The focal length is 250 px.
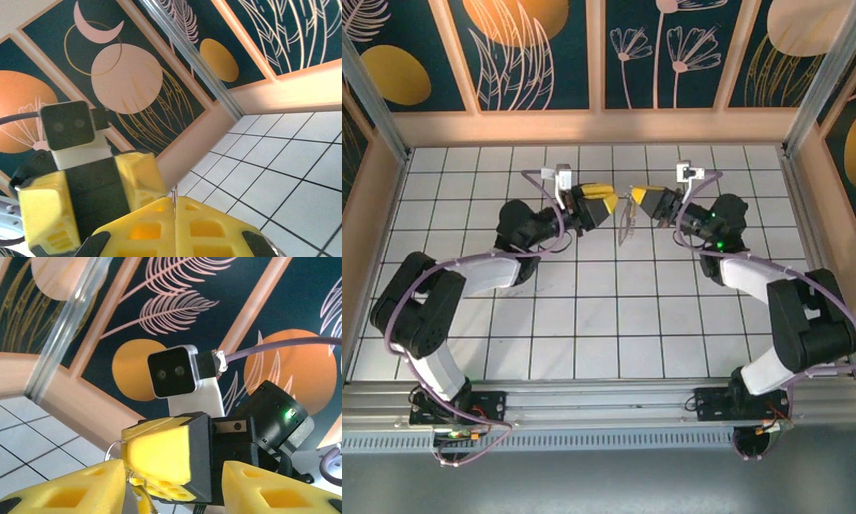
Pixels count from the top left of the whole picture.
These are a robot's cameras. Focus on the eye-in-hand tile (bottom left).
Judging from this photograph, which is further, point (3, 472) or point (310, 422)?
point (3, 472)

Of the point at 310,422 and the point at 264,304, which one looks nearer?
the point at 310,422

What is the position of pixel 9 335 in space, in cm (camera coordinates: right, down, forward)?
(-37.6, -11.6, 56.7)

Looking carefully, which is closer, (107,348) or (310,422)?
(310,422)

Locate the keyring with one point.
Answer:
[111,447]

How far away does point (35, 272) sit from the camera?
1.763 ft

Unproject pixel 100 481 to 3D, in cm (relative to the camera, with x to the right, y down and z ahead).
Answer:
(-2.1, 2.8, 7.3)

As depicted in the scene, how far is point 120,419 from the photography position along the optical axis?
28.49 inches

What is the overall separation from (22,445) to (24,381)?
274 mm

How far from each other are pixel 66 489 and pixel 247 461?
0.465ft

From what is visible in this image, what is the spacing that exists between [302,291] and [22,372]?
0.77 m

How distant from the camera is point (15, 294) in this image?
52.3cm

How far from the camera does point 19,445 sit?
1.634 feet

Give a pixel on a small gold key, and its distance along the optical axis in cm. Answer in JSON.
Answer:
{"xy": [143, 508], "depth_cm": 13.4}

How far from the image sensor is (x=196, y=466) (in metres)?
0.15

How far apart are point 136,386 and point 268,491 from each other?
0.65m

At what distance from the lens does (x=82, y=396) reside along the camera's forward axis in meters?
0.74

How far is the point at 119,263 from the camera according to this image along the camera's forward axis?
0.69 meters

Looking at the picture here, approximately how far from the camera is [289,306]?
0.62 m
